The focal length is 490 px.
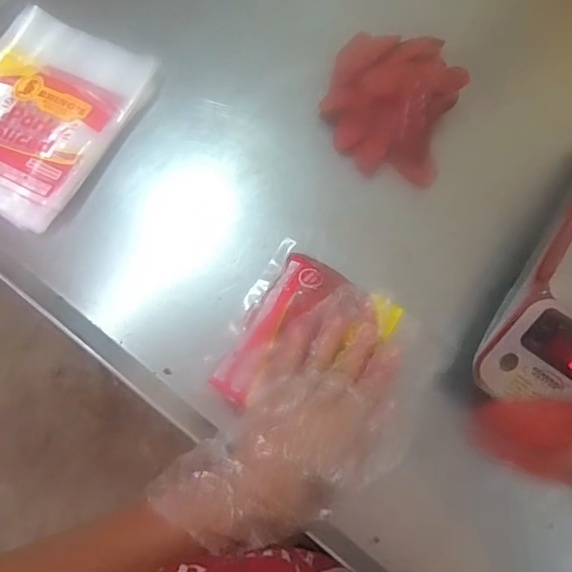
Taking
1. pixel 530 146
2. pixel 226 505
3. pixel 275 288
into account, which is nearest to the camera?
pixel 226 505

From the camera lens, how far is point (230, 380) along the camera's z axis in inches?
16.03

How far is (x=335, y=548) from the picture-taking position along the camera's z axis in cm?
39.0

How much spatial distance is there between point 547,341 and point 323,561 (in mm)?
210

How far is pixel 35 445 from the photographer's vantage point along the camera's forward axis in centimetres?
121.5

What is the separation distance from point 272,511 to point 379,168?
31.5cm

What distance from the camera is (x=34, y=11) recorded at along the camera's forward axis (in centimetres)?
49.7

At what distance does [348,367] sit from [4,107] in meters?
0.407

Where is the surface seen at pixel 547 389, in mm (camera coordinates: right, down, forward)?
(189, 73, 361)

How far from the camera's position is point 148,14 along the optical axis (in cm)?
56.7

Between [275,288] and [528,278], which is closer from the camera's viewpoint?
[528,278]

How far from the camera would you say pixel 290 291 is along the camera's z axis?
41.8 cm

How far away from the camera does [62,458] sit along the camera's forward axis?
1.203m

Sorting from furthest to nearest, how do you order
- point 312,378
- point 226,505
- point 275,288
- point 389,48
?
point 389,48 → point 275,288 → point 312,378 → point 226,505

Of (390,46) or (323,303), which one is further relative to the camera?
(390,46)

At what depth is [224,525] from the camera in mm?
297

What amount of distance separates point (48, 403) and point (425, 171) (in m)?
1.116

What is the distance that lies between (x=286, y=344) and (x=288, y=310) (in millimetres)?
29

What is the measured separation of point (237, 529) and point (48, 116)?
403mm

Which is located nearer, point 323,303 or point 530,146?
point 323,303

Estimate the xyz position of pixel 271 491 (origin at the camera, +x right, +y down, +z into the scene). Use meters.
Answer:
(-0.008, 0.123, 0.316)

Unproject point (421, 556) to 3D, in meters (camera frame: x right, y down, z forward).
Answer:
(0.104, 0.202, 0.395)

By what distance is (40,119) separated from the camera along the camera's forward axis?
18.57 inches
